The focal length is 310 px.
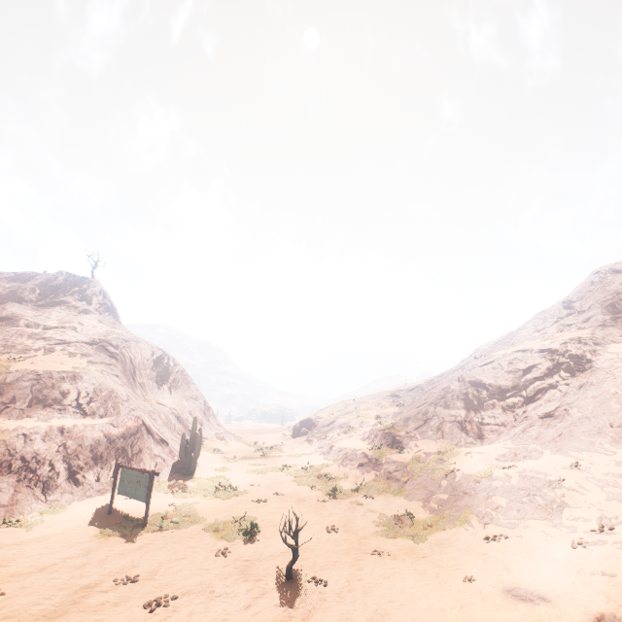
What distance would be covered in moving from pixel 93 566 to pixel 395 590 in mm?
9631

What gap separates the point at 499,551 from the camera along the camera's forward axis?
34.4 feet

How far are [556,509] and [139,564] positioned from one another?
594 inches

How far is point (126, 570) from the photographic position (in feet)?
32.6

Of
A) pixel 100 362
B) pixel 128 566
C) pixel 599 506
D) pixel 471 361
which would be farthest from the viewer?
pixel 471 361

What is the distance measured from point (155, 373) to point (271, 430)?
102 feet

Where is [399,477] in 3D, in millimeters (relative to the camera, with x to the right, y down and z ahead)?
(5612, 10518, 19625)

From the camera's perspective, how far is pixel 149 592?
8.88 meters

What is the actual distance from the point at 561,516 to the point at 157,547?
14896 mm

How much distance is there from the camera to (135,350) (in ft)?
117

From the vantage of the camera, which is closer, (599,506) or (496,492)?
(599,506)

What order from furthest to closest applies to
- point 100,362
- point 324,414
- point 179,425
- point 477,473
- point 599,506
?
point 324,414 > point 179,425 > point 100,362 > point 477,473 > point 599,506

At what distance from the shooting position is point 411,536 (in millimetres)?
12953

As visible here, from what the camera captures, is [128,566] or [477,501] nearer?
[128,566]

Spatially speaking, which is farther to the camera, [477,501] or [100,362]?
[100,362]

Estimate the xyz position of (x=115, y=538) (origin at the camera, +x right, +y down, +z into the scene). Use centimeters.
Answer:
(-768, 894, 1220)

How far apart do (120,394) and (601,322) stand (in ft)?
133

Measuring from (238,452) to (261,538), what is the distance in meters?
23.3

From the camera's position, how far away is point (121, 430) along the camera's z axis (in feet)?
66.9

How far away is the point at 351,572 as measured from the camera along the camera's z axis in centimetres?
1015

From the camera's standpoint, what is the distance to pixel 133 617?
7.85 metres

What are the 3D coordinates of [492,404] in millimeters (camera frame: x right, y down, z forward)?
(14069, 7280, 24141)

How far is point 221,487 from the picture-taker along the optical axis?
62.6 ft
